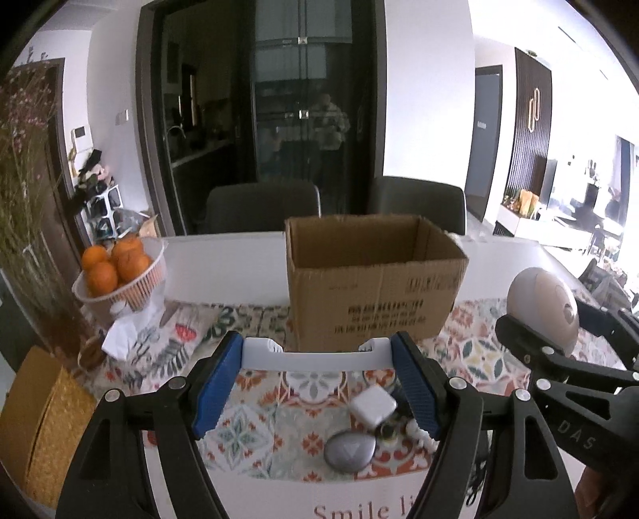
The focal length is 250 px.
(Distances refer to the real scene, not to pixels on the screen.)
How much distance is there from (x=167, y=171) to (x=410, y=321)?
1849 mm

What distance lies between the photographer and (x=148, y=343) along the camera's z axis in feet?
0.894

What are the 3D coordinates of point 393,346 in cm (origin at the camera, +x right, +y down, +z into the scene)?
(3.6, 3.6, 10.9)

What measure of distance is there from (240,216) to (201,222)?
1.770 m

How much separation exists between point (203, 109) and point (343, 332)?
11.351 ft

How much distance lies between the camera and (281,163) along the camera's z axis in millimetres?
1438

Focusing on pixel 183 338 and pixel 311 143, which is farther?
pixel 311 143

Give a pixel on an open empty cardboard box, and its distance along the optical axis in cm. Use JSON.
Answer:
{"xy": [374, 280], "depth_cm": 27.7}

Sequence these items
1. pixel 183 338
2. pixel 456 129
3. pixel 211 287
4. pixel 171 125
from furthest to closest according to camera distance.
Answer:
pixel 171 125
pixel 456 129
pixel 211 287
pixel 183 338

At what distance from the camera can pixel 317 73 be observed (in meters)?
1.094

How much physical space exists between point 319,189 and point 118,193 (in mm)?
1509

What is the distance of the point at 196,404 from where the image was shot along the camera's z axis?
62 millimetres

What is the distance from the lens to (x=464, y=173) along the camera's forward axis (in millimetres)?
1321

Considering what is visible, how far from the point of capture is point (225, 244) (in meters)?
0.630

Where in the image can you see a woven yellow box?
[40,423]

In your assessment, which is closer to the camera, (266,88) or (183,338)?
(183,338)

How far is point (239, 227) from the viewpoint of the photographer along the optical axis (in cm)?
71.7

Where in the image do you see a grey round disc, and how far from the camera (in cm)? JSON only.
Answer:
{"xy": [350, 447], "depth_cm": 21.2}

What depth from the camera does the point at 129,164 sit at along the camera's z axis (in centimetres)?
124.0

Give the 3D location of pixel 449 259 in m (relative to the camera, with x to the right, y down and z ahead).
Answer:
(0.194, -0.018, 0.323)

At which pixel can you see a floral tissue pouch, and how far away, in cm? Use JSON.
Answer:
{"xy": [160, 339], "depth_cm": 28.6}

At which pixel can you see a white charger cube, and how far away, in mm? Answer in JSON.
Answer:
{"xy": [374, 406], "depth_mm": 252}
